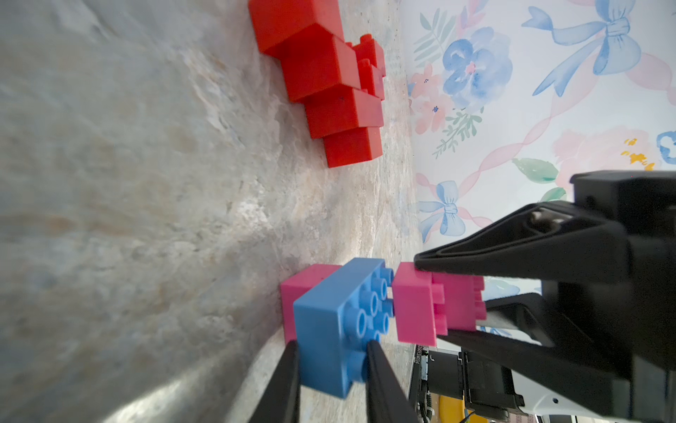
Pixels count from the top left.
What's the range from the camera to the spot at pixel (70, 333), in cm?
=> Approximately 5.1 centimetres.
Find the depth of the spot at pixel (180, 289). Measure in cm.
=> Close to 7.2 centimetres.
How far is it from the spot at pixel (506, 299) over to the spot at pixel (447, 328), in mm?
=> approx 50 millimetres
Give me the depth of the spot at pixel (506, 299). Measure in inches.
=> I'd say 5.8 inches.
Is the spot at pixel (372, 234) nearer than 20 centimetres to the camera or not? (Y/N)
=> N.
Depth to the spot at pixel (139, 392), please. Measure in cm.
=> Close to 6.1 centimetres.
